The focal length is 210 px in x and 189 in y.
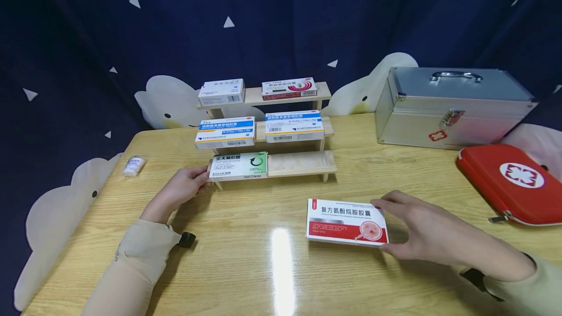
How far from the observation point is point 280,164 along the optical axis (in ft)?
1.577

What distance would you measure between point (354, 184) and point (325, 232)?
190mm

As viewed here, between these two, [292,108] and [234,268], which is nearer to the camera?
[234,268]

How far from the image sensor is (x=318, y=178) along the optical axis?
0.509 metres

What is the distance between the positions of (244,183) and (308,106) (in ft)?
1.037

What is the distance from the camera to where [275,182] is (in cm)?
51.0

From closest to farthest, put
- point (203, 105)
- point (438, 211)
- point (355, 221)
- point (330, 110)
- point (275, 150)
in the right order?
point (438, 211) < point (355, 221) < point (203, 105) < point (275, 150) < point (330, 110)

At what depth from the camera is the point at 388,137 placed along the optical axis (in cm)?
54.7

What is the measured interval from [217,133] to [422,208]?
390mm

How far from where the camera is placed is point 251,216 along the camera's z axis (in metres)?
0.455

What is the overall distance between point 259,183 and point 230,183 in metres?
0.071

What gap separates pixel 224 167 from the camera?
1.527ft

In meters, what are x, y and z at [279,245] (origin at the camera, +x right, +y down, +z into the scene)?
(0.001, 0.190, 0.411)

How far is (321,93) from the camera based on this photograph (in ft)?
1.508

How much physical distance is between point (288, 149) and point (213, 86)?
0.837ft

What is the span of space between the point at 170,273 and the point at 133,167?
12.57 inches

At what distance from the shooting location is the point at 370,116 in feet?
2.135

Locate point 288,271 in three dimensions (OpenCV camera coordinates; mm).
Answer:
(18, 228, 378)

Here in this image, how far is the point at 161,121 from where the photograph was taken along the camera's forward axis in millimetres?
669

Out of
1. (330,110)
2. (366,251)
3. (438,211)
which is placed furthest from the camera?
(330,110)

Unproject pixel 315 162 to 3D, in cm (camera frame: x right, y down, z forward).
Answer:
(8.4, 1.2, 47.6)

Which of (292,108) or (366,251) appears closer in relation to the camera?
(366,251)

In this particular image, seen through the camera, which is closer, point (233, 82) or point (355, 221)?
point (355, 221)
